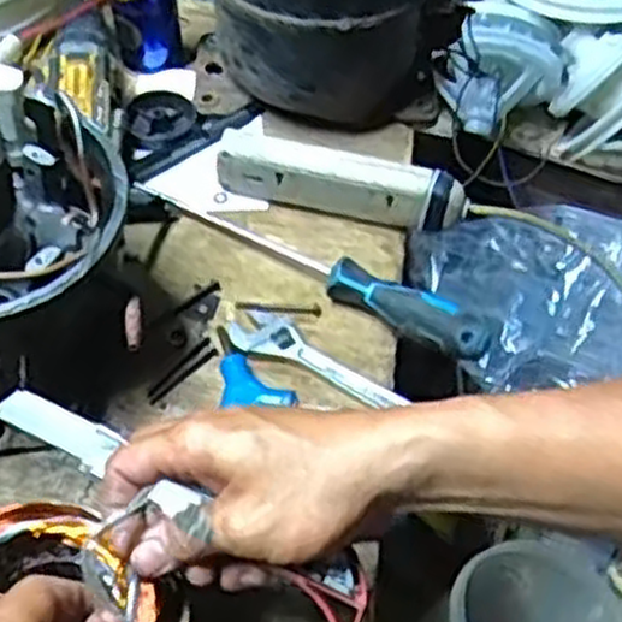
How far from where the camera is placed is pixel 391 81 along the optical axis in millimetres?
707

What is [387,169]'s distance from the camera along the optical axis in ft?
2.145

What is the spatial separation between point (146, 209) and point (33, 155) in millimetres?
127

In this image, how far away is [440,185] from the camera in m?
0.650

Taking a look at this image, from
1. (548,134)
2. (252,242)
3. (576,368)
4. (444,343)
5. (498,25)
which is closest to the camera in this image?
(444,343)

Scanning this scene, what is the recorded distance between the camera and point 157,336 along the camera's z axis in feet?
2.051

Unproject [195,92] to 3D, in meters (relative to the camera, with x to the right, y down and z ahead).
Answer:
(-0.092, -0.174, 0.752)

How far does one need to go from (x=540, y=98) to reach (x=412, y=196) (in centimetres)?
36.8

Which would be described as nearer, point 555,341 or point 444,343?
point 444,343

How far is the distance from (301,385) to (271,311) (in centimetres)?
6.0

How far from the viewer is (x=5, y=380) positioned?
531 mm

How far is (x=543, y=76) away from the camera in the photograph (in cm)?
90.5

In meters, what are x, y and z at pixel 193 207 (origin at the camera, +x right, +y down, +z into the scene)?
(-0.087, -0.077, 0.701)

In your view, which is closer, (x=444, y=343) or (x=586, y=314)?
(x=444, y=343)

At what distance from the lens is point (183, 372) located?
0.606 metres

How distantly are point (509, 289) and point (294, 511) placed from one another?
40.3 centimetres

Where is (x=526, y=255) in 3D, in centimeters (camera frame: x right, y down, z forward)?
(17.8, -4.6, 78.8)

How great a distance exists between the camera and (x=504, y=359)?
729mm

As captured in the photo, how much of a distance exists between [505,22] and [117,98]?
0.391 meters

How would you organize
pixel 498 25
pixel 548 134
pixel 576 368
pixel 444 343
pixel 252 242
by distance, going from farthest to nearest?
1. pixel 548 134
2. pixel 498 25
3. pixel 576 368
4. pixel 252 242
5. pixel 444 343

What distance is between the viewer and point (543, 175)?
0.871 m

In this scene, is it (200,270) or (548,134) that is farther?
(548,134)

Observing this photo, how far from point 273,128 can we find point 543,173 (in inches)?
10.61
